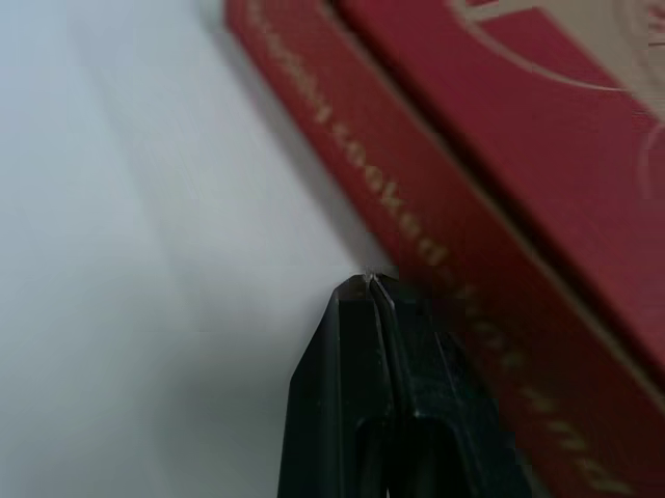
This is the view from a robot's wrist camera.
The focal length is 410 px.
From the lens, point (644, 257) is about 0.065m away.
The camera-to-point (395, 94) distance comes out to 0.079m.
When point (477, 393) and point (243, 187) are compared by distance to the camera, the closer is point (477, 393).
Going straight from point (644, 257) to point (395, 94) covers 0.052m.
